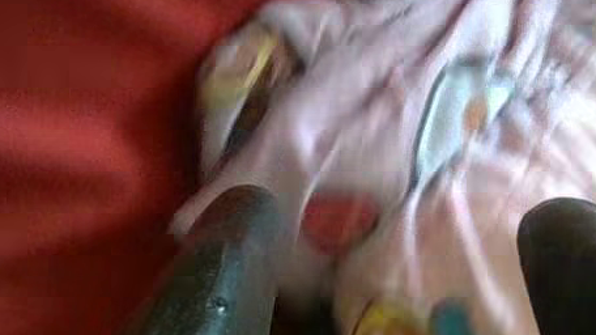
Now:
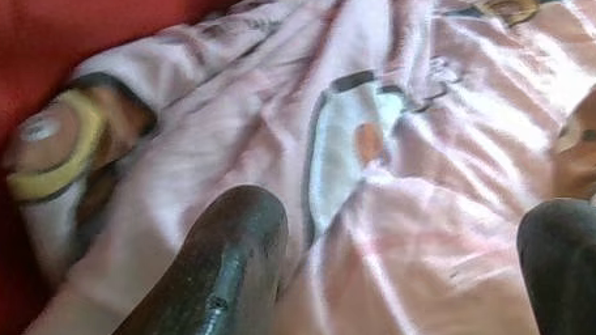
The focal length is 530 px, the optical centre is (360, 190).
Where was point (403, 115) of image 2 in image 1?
[509, 101]
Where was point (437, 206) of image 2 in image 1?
[526, 181]
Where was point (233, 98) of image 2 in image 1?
[368, 57]
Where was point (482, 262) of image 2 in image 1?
hidden
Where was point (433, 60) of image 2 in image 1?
[545, 60]
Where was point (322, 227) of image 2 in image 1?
[424, 177]
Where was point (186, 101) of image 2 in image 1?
[332, 52]
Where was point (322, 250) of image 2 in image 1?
[420, 196]
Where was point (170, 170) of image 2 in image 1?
[310, 104]
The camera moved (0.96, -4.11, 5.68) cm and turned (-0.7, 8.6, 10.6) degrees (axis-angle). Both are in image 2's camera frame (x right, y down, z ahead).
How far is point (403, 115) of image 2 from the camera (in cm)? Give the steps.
Match in image 1: (509, 101)
Lens distortion: small
With the camera's turn undone = (509, 101) rotated by (0.7, -8.6, -10.6) degrees = (408, 79)
Disparity in y = 79 - 115 = -36 px
Pixels from centre = 79 - 190 = -111 px
Depth = (focal length × move down - pixels from centre × move ahead) / disparity = (530 × (-4.11) - (-111) × 5.68) / (-36) = (-2178.3 - (-630.48)) / (-36) = -1547.82 / (-36) = 43.0 cm
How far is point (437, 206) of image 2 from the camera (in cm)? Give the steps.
Match in image 1: (526, 181)
Lens distortion: small
With the camera's turn undone = (526, 181) rotated by (0.7, -8.6, -10.6) degrees = (438, 153)
Disparity in y = 153 - 206 = -53 px
Pixels from centre = 153 - 190 = -37 px
Depth = (focal length × move down - pixels from centre × move ahead) / disparity = (530 × (-4.11) - (-37) × 5.68) / (-53) = (-2178.3 - (-210.16)) / (-53) = -1968.14 / (-53) = 37.1 cm
